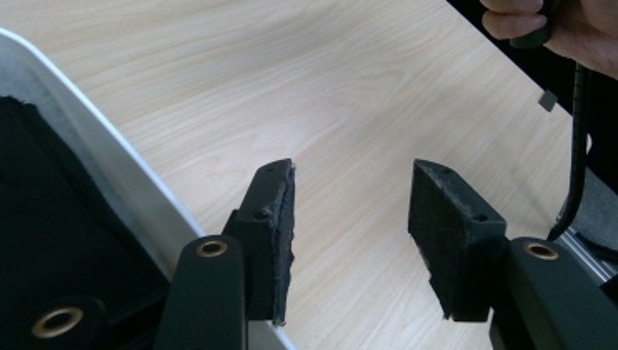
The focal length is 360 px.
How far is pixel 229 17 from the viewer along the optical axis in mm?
364

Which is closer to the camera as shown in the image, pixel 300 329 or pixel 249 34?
pixel 300 329

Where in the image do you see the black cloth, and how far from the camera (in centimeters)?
(25, 217), 22.2 centimeters

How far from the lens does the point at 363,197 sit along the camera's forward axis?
1.028ft

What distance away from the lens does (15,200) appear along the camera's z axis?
0.737 feet

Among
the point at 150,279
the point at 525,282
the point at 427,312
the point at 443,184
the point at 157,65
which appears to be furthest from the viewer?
the point at 157,65

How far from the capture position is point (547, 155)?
0.434 meters

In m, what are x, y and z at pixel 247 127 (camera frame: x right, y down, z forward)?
(-0.052, -0.040, 0.308)

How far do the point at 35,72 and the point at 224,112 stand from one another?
5.71 inches

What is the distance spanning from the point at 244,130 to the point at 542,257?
265mm

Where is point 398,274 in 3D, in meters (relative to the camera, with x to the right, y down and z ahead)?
(0.072, 0.079, 0.288)

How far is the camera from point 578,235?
1.291 meters

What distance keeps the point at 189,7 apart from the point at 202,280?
0.359 meters

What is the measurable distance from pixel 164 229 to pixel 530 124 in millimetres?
463

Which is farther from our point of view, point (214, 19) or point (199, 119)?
point (214, 19)

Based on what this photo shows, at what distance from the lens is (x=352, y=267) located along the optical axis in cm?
27.8

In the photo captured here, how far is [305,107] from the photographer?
1.116 feet

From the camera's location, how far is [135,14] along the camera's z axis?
32.7cm
